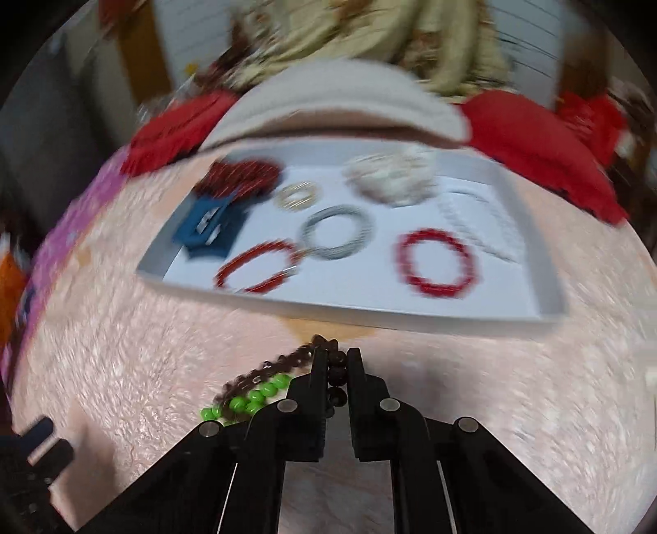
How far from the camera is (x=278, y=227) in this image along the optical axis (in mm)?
218

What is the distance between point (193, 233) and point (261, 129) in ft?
0.818

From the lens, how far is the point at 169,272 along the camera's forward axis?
204mm

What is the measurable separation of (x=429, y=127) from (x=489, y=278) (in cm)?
23.3

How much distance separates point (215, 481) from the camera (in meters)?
0.051

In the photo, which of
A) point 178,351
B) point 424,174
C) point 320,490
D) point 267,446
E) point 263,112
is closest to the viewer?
point 267,446

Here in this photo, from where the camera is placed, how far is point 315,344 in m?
0.152

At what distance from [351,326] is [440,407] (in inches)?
2.95

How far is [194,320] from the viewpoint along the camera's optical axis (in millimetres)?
173

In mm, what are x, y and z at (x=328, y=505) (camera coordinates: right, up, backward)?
(-1, -114, -100)

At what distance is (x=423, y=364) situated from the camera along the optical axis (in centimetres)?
14.2

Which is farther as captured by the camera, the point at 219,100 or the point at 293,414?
the point at 219,100

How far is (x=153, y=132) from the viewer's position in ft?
1.135

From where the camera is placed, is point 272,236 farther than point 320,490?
Yes

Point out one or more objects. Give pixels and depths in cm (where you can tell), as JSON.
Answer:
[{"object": "green bead bracelet", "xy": [251, 401]}, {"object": "dark brown bead bracelet", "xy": [267, 372]}, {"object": "pink bedspread", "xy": [123, 349], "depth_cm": 16.1}]

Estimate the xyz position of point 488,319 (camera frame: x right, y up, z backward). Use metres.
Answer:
(0.091, -0.016, -0.126)

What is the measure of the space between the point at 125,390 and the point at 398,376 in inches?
8.07

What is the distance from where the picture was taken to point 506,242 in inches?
7.45
